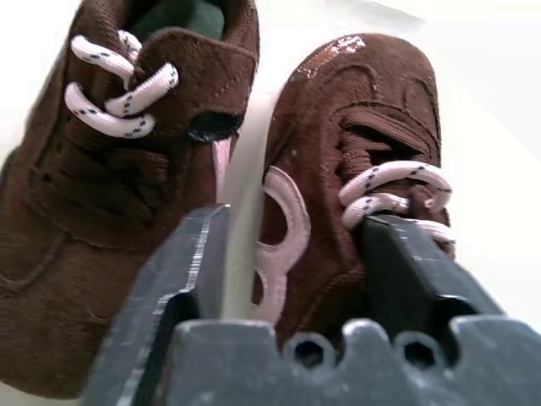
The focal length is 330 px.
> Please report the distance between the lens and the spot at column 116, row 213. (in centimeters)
10.8 cm
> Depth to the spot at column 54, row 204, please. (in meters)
0.105 m
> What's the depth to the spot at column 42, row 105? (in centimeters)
10.5 cm
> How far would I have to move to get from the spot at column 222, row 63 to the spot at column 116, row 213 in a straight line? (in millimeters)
58 mm
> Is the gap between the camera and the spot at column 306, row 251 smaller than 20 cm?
yes
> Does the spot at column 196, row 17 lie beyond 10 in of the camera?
no
